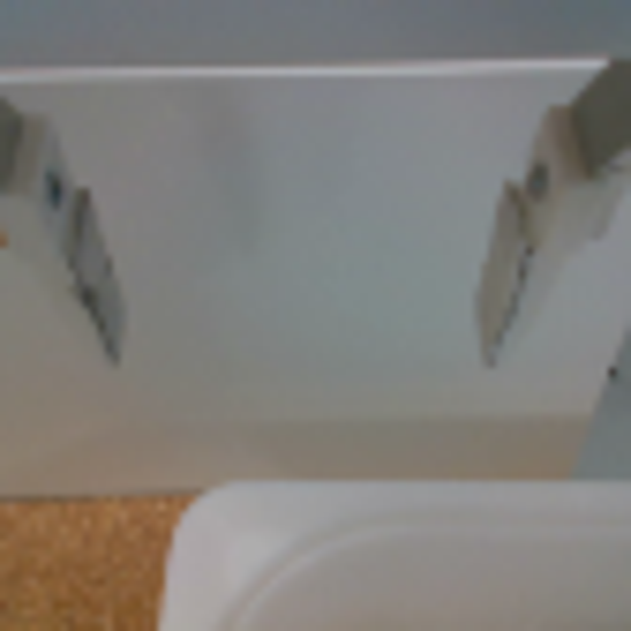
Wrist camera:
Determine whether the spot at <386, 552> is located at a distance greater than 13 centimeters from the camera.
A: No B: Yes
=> B: Yes
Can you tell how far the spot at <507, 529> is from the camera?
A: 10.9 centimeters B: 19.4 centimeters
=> B: 19.4 centimeters
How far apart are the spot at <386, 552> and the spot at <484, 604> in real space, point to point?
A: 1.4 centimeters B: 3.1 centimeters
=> B: 3.1 centimeters
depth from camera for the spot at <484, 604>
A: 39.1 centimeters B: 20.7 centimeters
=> B: 20.7 centimeters
